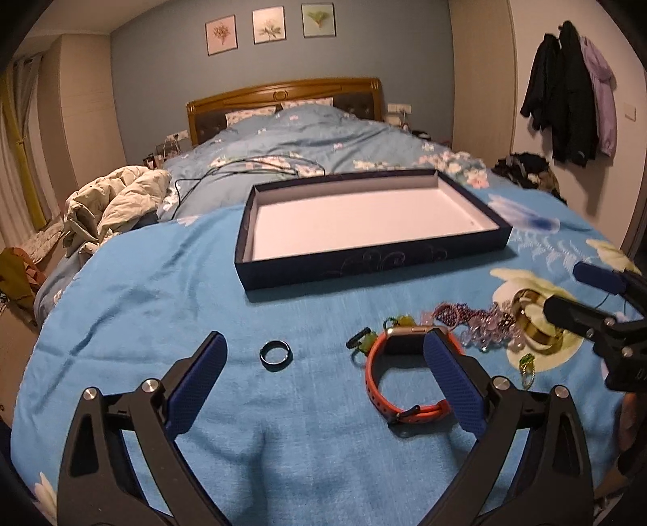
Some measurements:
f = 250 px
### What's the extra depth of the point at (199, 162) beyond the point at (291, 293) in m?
About 0.84 m.

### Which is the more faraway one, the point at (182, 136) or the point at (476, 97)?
The point at (182, 136).

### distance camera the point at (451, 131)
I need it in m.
About 2.20 m.

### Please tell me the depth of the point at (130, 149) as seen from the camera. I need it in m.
About 1.91 m.

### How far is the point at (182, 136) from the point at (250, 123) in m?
About 0.90 m.

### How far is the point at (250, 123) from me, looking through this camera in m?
About 1.69 m.

